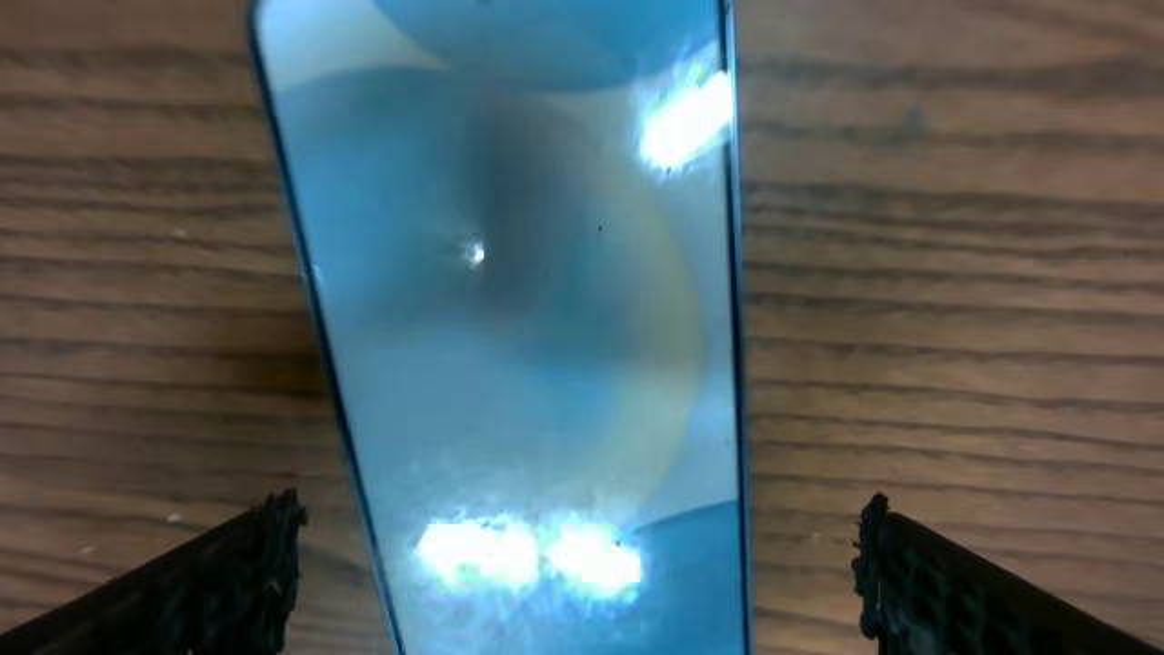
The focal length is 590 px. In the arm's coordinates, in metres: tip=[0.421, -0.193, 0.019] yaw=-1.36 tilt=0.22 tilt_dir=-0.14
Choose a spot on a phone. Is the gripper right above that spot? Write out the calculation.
Phone: pixel (506, 142)
Going straight down, the gripper lands at: (569, 468)
Error right in the picture ~ -0.011 m
Error up in the picture ~ 0.062 m
Picture right, in the arm's axes = (cos(yaw), sin(yaw)) = (cos(-1.36), sin(-1.36)) = (0.209, -0.978)
Picture up, in the arm's axes = (-sin(yaw), cos(yaw)) = (0.978, 0.209)
Move = error right * picture right + error up * picture up = -0.011 * (0.209, -0.978) + 0.062 * (0.978, 0.209) = (0.058, 0.024) m
Target = tip + move = (0.421, -0.193) + (0.058, 0.024) = (0.479, -0.169) m
Length of the move = sqrt(0.058**2 + 0.024**2) = 0.063 m
Lined up (within 0.02 m)? 0.063 >= 0.02, so no
